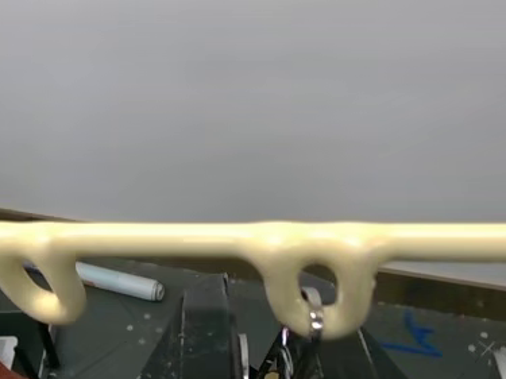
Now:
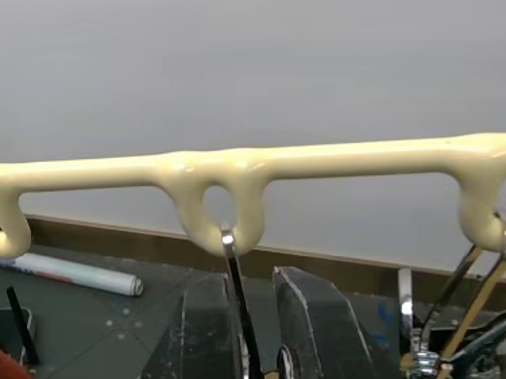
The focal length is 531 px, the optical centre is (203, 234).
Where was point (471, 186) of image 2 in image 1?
moved
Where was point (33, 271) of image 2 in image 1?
hidden
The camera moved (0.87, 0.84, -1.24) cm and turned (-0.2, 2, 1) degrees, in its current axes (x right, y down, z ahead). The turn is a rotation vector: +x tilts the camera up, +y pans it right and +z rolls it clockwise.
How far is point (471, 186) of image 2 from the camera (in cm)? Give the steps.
In image 1: it moved, so can't triangulate
Depth by eye ≈ 10.8 cm
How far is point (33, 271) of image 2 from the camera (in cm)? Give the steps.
In image 1: hidden, so can't triangulate
Depth by eye ≈ 121.1 cm
